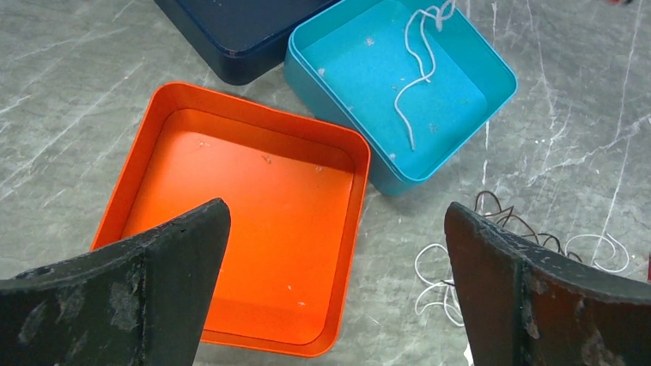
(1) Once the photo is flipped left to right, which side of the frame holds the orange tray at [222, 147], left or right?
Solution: right
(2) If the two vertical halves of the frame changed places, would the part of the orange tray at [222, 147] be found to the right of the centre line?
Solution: yes
